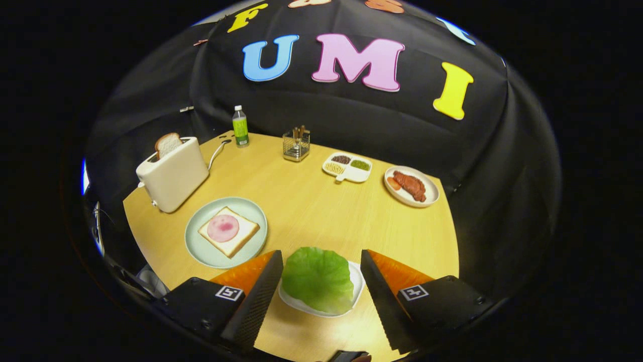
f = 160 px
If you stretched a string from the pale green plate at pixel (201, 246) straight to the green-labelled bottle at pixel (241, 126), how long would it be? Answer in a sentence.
The direct distance between the pale green plate at pixel (201, 246) and the green-labelled bottle at pixel (241, 126) works out to 558 millimetres.

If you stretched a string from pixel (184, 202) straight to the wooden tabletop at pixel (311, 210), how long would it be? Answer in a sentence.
The direct distance between pixel (184, 202) and the wooden tabletop at pixel (311, 210) works out to 392 millimetres.

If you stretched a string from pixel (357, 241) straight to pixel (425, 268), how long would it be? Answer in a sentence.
The direct distance between pixel (357, 241) and pixel (425, 268) works out to 178 millimetres.

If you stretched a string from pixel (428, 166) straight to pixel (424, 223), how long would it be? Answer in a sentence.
The direct distance between pixel (428, 166) and pixel (424, 223) works out to 396 millimetres.

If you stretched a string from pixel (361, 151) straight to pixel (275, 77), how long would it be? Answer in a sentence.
The direct distance between pixel (361, 151) and pixel (275, 77) works out to 565 millimetres.

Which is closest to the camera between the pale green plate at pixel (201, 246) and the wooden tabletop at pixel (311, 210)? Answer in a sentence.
Between the pale green plate at pixel (201, 246) and the wooden tabletop at pixel (311, 210), the one more in the foreground is the pale green plate.

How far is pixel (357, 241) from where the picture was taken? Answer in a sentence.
Pixel (357, 241) has a depth from the camera of 336 millimetres.

